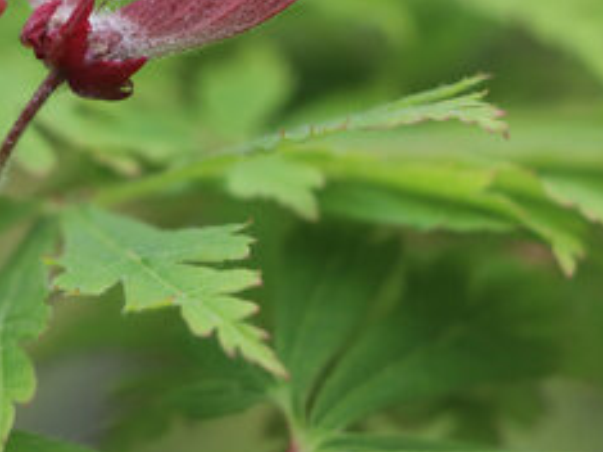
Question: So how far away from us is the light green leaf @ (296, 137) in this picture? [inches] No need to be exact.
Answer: Roughly 9 in.

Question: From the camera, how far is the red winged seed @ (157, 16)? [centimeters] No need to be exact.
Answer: 21 cm or so.

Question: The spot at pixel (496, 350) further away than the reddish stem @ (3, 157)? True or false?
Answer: True.

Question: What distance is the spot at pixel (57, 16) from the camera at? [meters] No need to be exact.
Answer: Approximately 0.22 m.

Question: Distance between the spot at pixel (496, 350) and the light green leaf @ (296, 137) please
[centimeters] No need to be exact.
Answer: My estimate is 5 cm.

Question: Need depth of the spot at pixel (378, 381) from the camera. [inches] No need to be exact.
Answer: Looks like 10 in.

